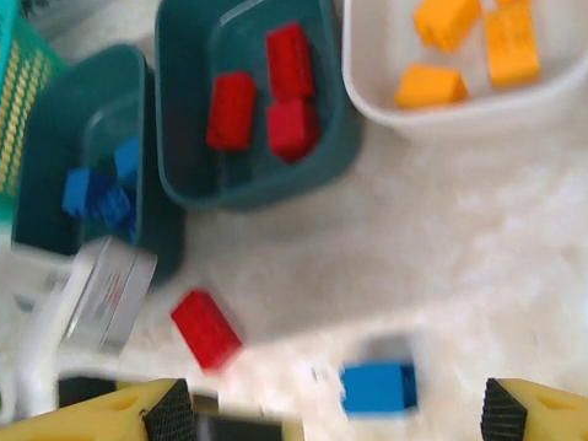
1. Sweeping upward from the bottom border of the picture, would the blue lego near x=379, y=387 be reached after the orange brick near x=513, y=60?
No
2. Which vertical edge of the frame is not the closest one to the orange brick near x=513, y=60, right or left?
Left
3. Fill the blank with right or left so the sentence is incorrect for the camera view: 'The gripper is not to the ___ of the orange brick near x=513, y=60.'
Left
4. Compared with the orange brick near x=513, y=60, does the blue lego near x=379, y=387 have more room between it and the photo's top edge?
Yes
